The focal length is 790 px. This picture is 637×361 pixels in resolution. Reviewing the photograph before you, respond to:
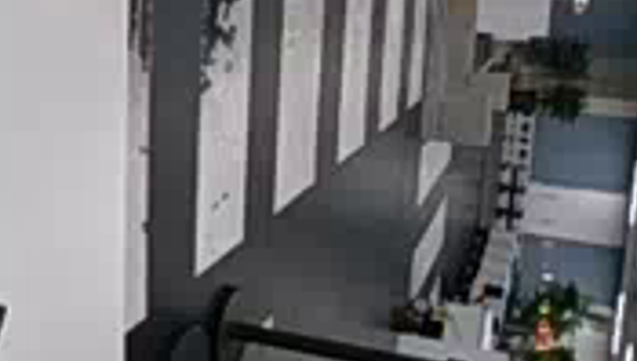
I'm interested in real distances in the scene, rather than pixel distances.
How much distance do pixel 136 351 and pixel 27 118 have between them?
6.349 ft

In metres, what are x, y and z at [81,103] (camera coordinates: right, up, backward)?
(-0.172, 0.056, -0.565)

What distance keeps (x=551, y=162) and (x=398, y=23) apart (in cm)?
991.1

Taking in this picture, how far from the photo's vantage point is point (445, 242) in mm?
9310

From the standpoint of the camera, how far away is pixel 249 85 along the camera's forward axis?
2878mm

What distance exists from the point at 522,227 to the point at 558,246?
0.698 meters

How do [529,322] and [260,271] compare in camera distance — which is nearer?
[260,271]

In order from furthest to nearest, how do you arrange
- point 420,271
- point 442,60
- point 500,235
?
point 500,235 > point 420,271 > point 442,60

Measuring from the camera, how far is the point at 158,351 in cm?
247.8

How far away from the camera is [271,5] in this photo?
2.949m

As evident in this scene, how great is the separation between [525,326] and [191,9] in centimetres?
924.3

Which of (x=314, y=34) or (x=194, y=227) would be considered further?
(x=314, y=34)

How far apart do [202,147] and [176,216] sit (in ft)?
0.837

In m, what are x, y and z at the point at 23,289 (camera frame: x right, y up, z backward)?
(-0.200, -0.073, -0.536)

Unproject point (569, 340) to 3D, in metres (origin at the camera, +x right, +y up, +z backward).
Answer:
(3.292, -2.083, -10.773)

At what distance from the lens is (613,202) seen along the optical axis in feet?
46.577

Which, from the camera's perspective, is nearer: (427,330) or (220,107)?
(220,107)

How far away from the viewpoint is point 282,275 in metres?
3.541

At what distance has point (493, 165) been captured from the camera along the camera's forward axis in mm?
14153

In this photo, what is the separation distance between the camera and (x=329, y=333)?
451.4 centimetres

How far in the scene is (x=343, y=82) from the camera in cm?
413.1

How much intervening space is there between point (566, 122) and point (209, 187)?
494.84 inches

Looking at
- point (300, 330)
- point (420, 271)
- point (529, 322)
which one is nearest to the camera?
point (300, 330)
